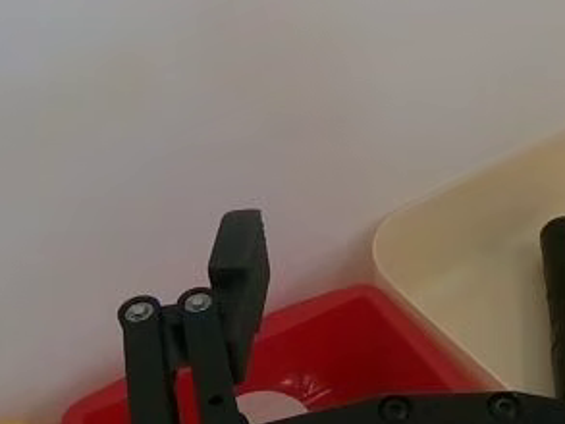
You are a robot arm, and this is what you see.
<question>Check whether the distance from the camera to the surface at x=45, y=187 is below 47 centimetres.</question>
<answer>Yes.</answer>
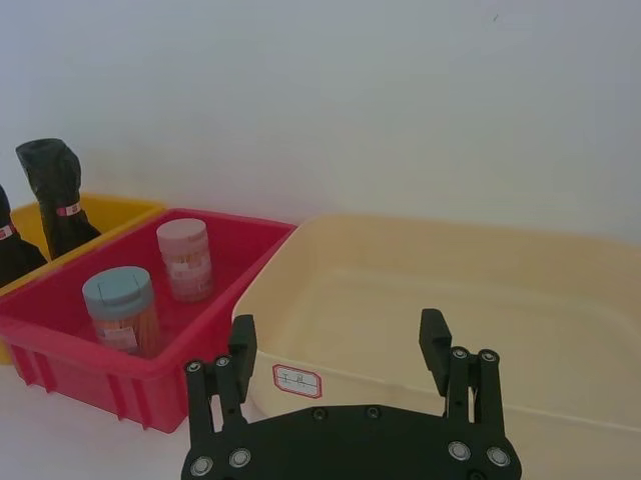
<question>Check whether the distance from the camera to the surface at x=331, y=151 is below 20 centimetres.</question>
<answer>No.</answer>
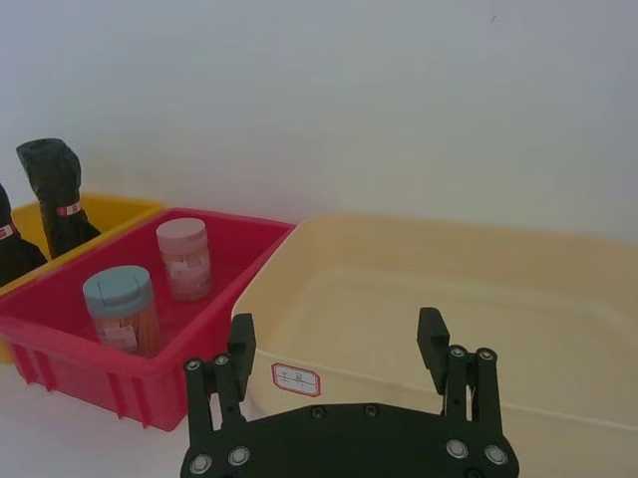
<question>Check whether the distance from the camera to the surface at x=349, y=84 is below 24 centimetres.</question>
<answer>No.</answer>
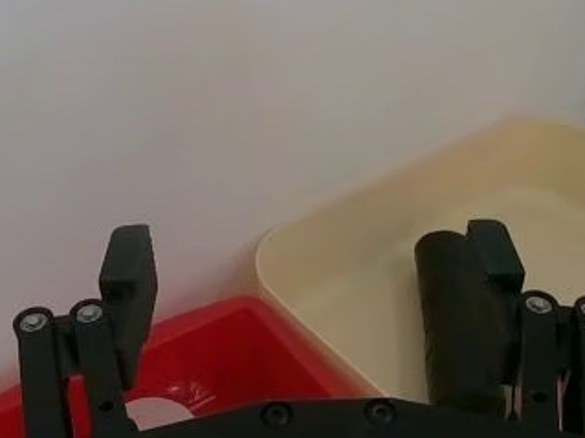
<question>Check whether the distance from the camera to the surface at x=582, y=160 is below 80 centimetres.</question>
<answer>Yes.</answer>
